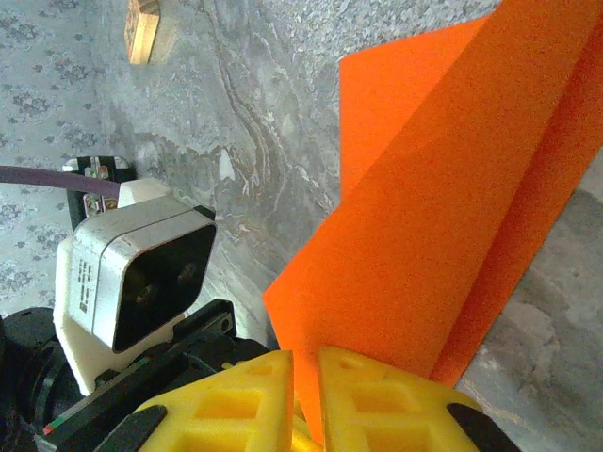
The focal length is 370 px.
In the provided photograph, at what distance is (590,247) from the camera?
69 mm

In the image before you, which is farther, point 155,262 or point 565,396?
point 155,262

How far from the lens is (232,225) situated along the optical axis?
0.693 ft

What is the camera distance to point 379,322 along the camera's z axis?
81 millimetres

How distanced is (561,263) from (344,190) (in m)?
0.065

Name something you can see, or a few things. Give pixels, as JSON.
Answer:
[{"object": "paper", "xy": [443, 226]}]

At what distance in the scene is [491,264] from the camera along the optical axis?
0.083m

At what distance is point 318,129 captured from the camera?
13.3 centimetres

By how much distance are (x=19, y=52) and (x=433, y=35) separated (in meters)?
0.737

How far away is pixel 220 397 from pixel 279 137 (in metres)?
0.111

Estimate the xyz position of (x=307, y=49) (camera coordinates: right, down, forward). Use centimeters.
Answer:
(0.2, -6.4, 13.2)

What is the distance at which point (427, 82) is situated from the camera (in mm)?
89

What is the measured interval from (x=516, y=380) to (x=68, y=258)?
12.7cm

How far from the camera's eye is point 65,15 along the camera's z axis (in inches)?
24.25

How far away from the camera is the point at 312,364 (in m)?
0.096

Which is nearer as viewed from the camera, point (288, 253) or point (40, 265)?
point (288, 253)

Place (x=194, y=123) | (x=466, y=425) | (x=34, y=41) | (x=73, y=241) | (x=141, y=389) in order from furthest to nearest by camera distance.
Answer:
(x=34, y=41), (x=194, y=123), (x=141, y=389), (x=73, y=241), (x=466, y=425)

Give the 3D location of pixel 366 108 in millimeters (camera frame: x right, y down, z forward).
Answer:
(19, -34, 108)
